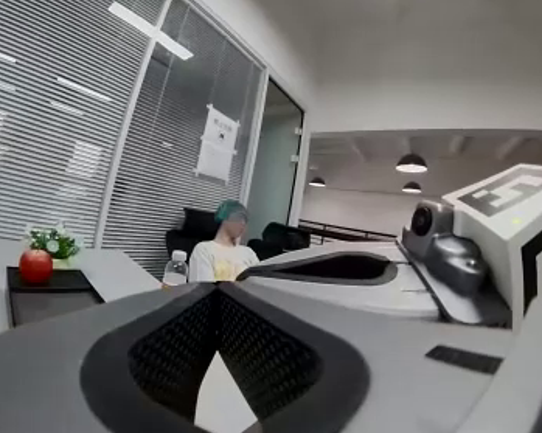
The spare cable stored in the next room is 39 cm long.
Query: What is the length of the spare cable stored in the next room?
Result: 39 cm
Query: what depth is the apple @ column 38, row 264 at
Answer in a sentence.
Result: It's 37.4 cm away.
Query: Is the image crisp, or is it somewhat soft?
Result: Somewhat soft
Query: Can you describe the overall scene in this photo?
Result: This is an indoor, office-like space with glass partitions, striped blinds and dome-shaped hanging lamps. A person with teal hair and a light top sits near black chairs, and a red apple and a small potted plant with white flowers are on a table to the left. Dark, textured gripper fingers fill the lower foreground.
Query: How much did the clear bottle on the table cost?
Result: The photo doesn't show the bottle's price, so I can't tell.
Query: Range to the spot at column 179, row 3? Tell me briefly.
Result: Approximately 103.9 cm.
